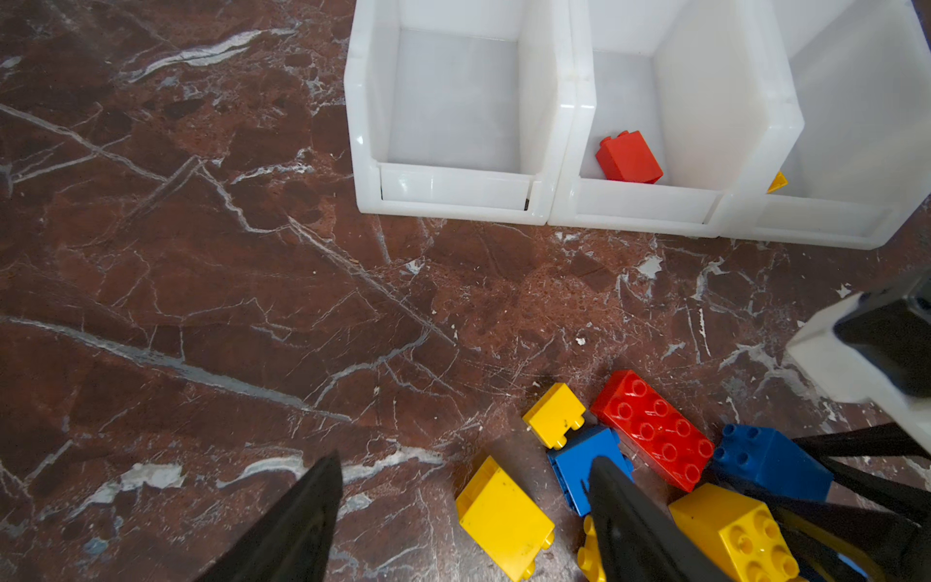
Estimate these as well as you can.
Which direction, right or left, would a robot push the blue brick @ x=758, y=455 to get it to the yellow brick @ x=502, y=518?
left

is the red lego @ x=628, y=407 narrow enough for a gripper opening of 50 mm? (yes/no)
yes

The gripper's maximum opening is 75 mm. Is the blue brick @ x=758, y=455 too wide to go between the fingers? (yes/no)
no

To move the yellow brick @ x=502, y=518 onto the spot where the red lego @ x=628, y=407 is, which way and how far in camera left/right, up/down and forward/back?
78 mm to the right, then 44 mm up, then 27 mm forward

